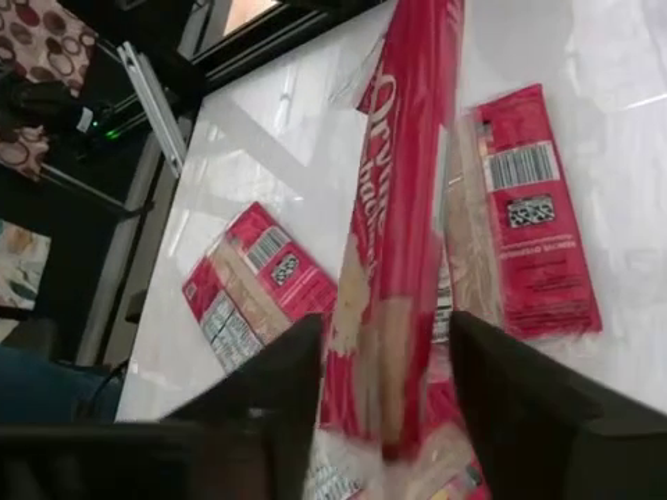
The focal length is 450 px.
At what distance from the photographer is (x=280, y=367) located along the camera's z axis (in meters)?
0.074

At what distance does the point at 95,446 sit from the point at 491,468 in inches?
2.81

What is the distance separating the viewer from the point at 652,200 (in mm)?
222

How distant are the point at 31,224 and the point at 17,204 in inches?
3.97

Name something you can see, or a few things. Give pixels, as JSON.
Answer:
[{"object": "edge-on bag", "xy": [386, 320]}]

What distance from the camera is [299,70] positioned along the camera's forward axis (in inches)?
17.95

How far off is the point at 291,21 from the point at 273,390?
50.1cm

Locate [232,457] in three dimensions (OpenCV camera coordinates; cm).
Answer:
(-1.0, 2.1, 4.5)

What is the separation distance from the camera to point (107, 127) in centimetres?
68.0

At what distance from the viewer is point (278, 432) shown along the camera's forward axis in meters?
0.062

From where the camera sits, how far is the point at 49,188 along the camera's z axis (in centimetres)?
216.5

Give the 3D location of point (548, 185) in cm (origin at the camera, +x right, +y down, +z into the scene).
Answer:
(11.8, -3.6, 24.5)

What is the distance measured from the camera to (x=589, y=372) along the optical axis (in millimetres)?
207

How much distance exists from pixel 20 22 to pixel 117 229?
1061mm

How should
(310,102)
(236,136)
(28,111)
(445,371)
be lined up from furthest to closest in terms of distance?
(28,111) → (236,136) → (310,102) → (445,371)

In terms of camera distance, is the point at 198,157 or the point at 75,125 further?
the point at 75,125

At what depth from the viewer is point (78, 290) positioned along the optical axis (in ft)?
7.245

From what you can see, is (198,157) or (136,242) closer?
(198,157)
